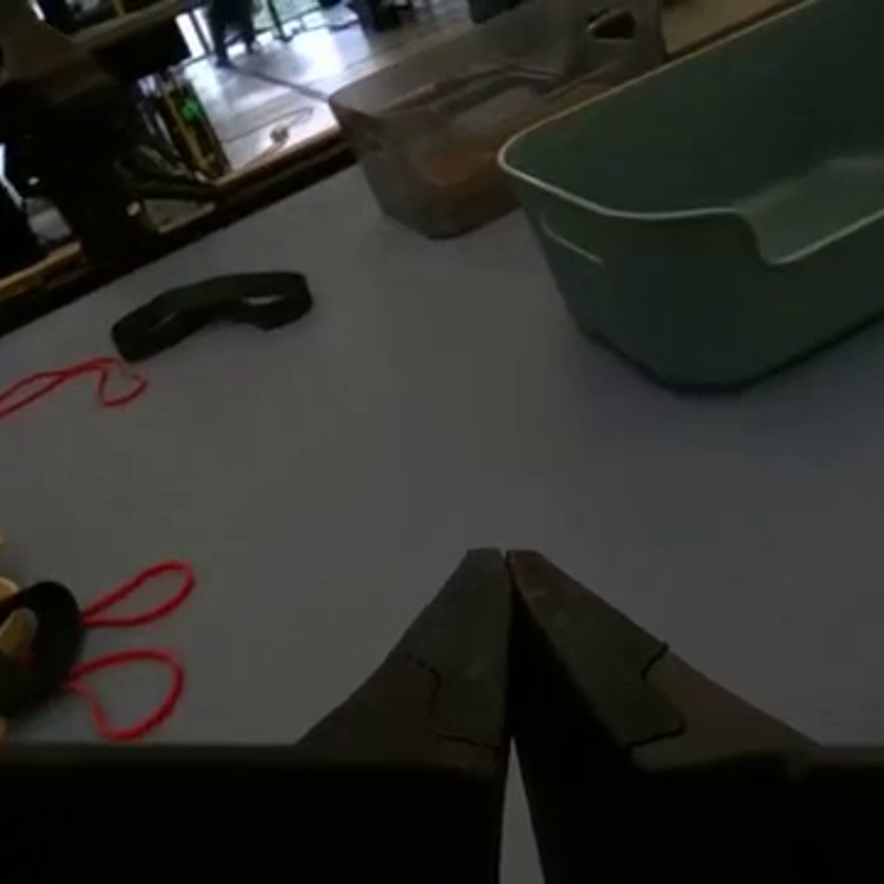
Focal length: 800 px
(1) left or right: gripper position relative to the grey basket located at (833, 158) in the image?
Solution: Left.
(2) Will moving the gripper forward by 21 inches overshoot the grey basket located at (833, 158) at the fingertips? Answer yes or no.
Solution: Yes.
(3) In which vertical direction, as seen in the image, should the gripper move to get farther from the grey basket located at (833, 158)?
Solution: Down.
